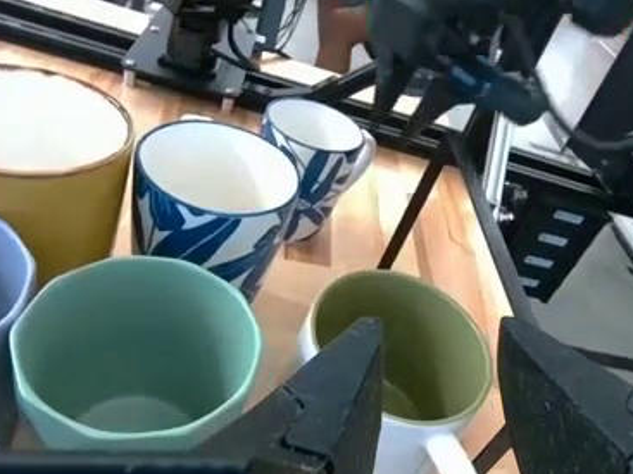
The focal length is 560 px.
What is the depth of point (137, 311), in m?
0.25
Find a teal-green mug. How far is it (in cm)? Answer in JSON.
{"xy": [135, 336], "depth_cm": 26.3}
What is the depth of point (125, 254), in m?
0.37
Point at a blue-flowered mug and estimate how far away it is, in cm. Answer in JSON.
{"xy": [214, 178], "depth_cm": 28.6}
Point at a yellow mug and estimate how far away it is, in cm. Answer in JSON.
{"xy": [11, 137], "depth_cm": 26.7}
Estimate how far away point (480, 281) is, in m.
0.57
